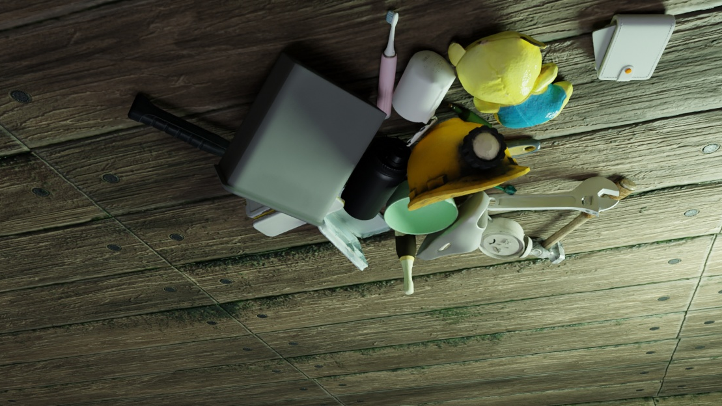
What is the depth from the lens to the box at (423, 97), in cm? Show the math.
Opposite edges: (451, 64), (408, 144)
True span across the line of sight: about 14.9 cm
Apparent span = sqrt((451 - 408)^2 + (144 - 64)^2) = 91 px
Focal length: about 600 px
Depth = focal length * true span / apparent span = 600 * 14.9 / 91 = 98.2 cm
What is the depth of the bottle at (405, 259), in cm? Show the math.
Opposite edges: (405, 234), (409, 295)
True span across the line of sight: about 13.3 cm
Apparent span = sqrt((409 - 405)^2 + (295 - 234)^2) = 61 px
Depth = focal length * true span / apparent span = 600 * 13.3 / 61 = 130.8 cm
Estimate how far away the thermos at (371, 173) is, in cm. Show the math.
Opposite edges: (402, 140), (352, 217)
True span across the line of sight: about 17.6 cm
Apparent span = sqrt((402 - 352)^2 + (217 - 140)^2) = 92 px
Depth = focal length * true span / apparent span = 600 * 17.6 / 92 = 114.8 cm
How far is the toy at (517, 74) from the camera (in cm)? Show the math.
Opposite edges: (460, 83), (570, 83)
True span across the line of sight: about 17.5 cm
Apparent span = 570 - 460 = 110 px
Depth = focal length * true span / apparent span = 600 * 17.5 / 110 = 95.5 cm
